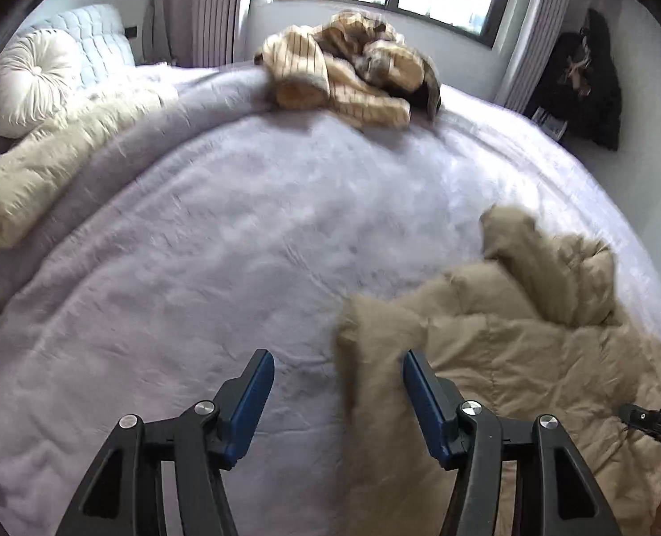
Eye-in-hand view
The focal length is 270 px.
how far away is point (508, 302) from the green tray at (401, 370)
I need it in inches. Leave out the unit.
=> Can't see any green tray
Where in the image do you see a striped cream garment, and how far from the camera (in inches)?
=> (345, 78), 19 inches
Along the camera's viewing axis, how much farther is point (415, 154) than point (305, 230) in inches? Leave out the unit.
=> 5
